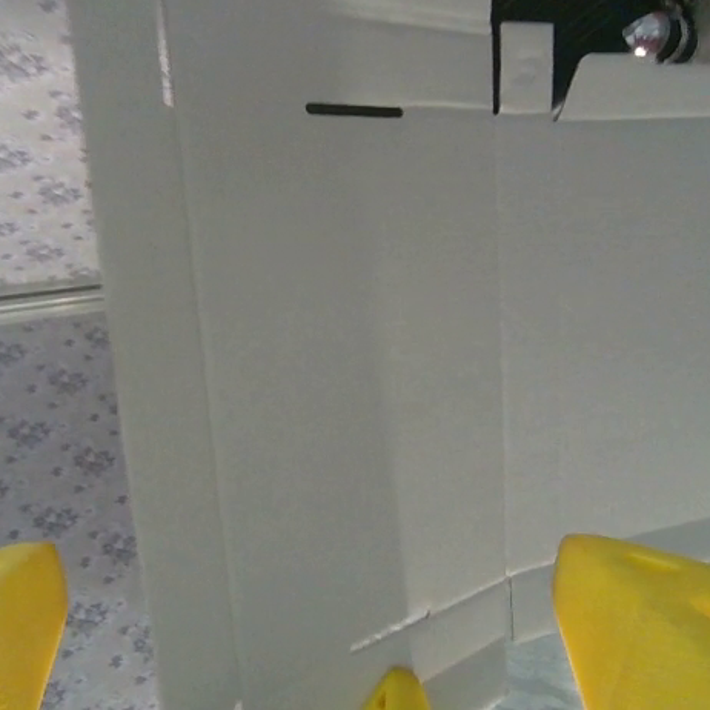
gap fingertips the paper box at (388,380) (mm): 133
